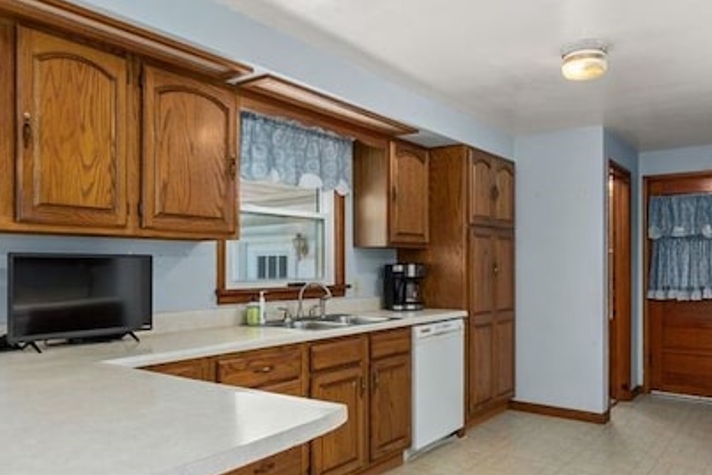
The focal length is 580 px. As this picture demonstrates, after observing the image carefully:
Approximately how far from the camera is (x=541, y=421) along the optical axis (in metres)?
4.42

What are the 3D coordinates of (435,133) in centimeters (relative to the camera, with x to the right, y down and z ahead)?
(55, -71, 394)

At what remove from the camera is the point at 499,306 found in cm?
458

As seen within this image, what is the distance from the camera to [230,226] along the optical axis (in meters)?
2.86

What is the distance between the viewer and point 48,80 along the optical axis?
88.3 inches

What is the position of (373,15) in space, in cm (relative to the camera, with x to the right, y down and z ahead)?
(9, -100, 267)

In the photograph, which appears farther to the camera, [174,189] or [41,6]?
[174,189]

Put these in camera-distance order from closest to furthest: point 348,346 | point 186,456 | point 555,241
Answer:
point 186,456 < point 348,346 < point 555,241

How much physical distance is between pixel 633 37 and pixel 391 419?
247 cm

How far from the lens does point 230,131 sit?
2.87 meters

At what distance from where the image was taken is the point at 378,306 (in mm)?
4268

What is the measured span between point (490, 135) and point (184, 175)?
2671 millimetres

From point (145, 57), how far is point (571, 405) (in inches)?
150

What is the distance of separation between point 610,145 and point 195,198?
3472 mm

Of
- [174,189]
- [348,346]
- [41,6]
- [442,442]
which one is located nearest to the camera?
[41,6]

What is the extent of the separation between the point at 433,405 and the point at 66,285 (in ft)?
7.52

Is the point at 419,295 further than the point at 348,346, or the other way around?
the point at 419,295

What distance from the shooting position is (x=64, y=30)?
227cm

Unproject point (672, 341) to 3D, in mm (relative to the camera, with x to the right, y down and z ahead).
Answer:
(3041, 1003, 5216)

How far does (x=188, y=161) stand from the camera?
8.83 ft

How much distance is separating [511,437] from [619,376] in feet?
5.39

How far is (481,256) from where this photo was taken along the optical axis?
4377 mm

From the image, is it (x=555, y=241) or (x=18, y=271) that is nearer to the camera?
(x=18, y=271)
